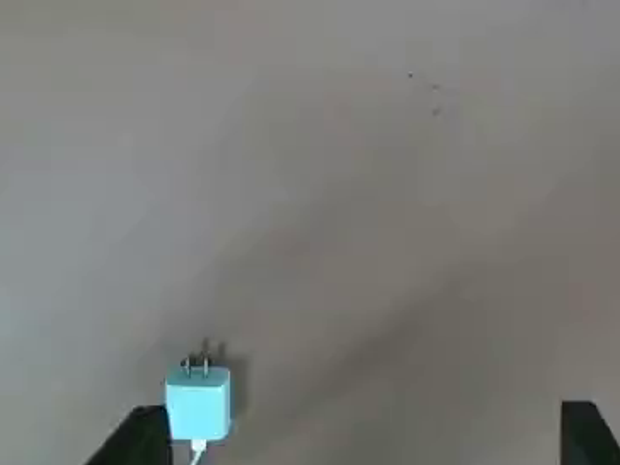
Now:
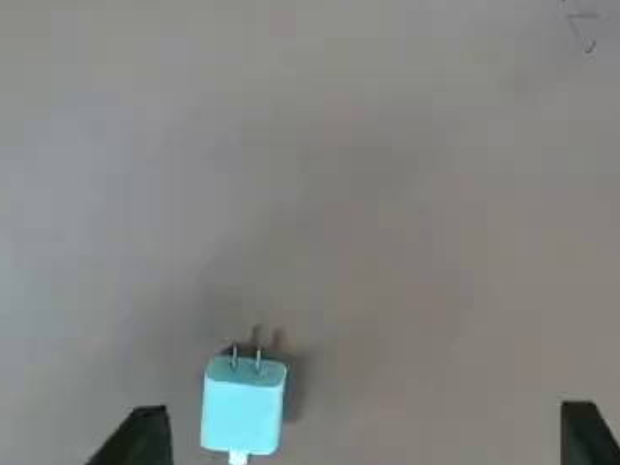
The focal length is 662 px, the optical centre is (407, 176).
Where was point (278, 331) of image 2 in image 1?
[223, 342]
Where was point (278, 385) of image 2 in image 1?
[222, 385]
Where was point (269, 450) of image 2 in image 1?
[221, 437]
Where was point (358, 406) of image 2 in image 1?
[291, 398]
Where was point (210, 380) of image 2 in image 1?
[169, 385]
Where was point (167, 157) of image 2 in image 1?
[122, 216]
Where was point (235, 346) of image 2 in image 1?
[189, 357]
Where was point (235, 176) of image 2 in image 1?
[176, 226]
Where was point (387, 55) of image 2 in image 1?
[282, 126]
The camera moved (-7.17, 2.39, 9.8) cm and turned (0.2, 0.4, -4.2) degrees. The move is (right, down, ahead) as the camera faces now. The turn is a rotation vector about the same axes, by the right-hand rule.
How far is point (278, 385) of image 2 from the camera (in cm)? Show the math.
Same point in image 1: (222, 385)
Lens distortion: small
Without the rotation = (222, 385) rotated by (-0.2, -0.4, 4.2) degrees = (202, 374)
Shift in x = 202 - 278 = -76 px
Pixels from centre = 202 - 407 = -205 px
Depth = (focal length * move right - pixels from centre * move ahead) / shift = (662 * (-7.17) - (-205) * 9.8) / (-76) = (-4746.54 - (-2009)) / (-76) = -2737.54 / (-76) = 36.0 cm
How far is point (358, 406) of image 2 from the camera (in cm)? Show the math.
Same point in image 1: (291, 398)
Lens distortion: small
Without the rotation = (291, 398) rotated by (-0.2, -0.4, 4.2) degrees = (270, 392)
Shift in x = 270 - 358 = -88 px
Pixels from centre = 270 - 407 = -137 px
Depth = (focal length * move right - pixels from centre * move ahead) / shift = (662 * (-7.17) - (-137) * 9.8) / (-88) = (-4746.54 - (-1342.6)) / (-88) = -3403.94 / (-88) = 38.7 cm
